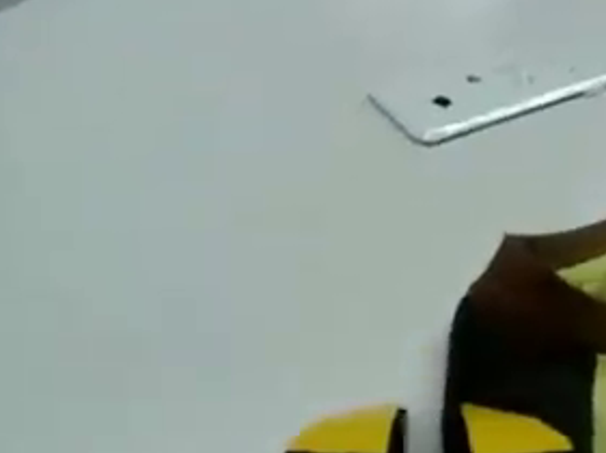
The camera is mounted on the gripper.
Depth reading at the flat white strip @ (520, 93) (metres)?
0.239 m

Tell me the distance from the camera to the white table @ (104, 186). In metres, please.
0.216 m

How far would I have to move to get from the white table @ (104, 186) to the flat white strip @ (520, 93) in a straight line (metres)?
0.238 m

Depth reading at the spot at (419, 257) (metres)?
0.167 m

